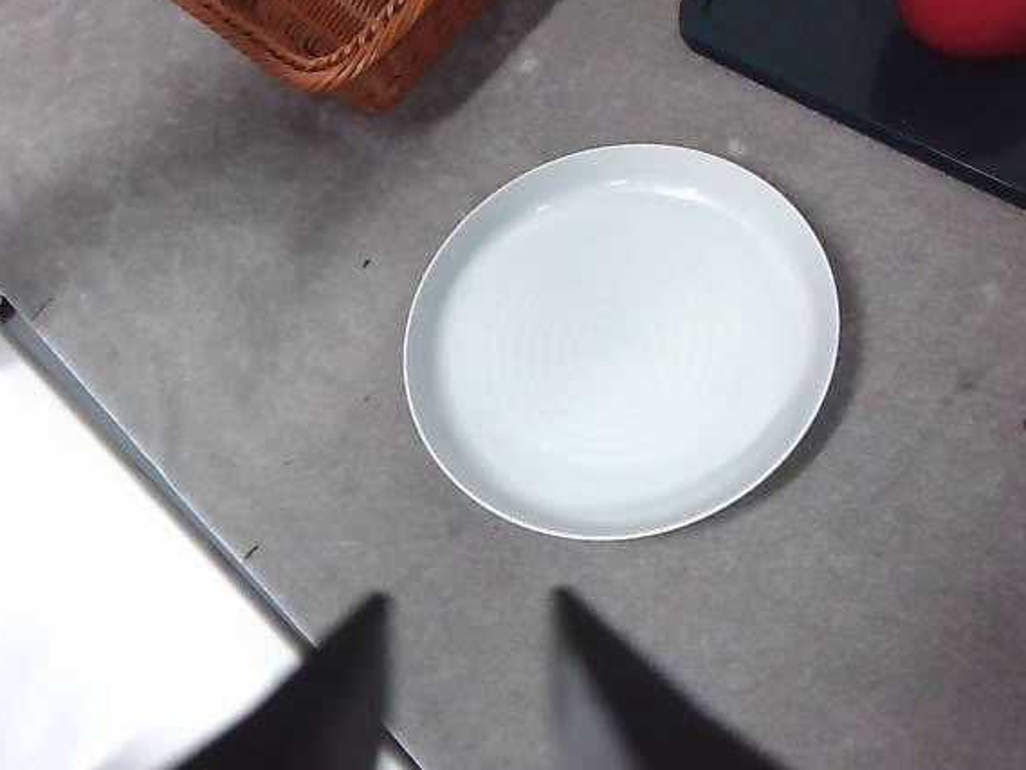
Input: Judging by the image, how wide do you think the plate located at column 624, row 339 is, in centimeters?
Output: 18.5 cm
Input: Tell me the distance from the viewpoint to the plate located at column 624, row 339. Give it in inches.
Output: 14.3 in
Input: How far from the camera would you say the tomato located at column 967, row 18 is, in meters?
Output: 0.318 m
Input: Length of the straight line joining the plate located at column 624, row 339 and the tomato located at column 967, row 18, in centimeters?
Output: 18.1 cm
